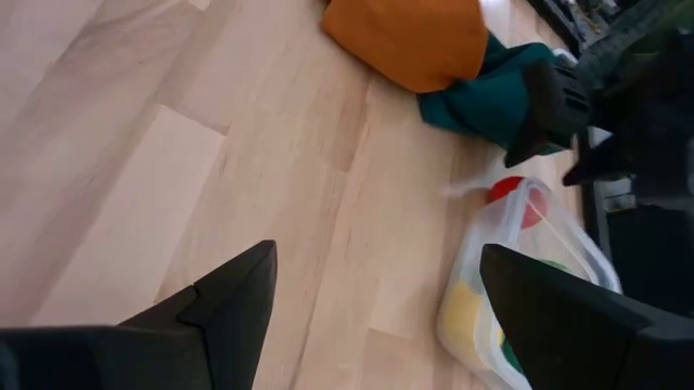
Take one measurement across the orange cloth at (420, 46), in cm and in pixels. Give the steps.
Actual size ≈ 12.0 cm
Endpoints: (342, 46), (485, 46)
Size in pixels = 485 − 342 = 143 px
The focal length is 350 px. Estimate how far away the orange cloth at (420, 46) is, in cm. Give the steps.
Depth = focal length × actual size / size in pixels = 350 × 12.0 / 143 = 29.4 cm
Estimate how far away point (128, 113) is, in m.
0.20
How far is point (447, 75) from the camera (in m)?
0.32
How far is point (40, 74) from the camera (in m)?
0.18
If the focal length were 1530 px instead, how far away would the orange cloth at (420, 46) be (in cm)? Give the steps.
Depth = focal length × actual size / size in pixels = 1530 × 12.0 / 143 = 128.4 cm
